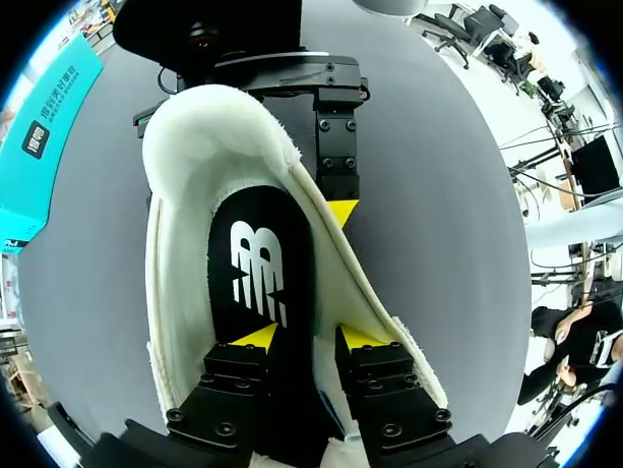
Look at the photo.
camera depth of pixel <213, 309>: 10.8 cm
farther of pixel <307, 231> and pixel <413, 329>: Pixel <413, 329>
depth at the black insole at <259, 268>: 11.4 cm
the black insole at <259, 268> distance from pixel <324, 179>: 5.8 cm
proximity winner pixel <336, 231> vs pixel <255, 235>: Pixel <336, 231>
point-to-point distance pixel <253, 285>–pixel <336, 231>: 5.8 cm
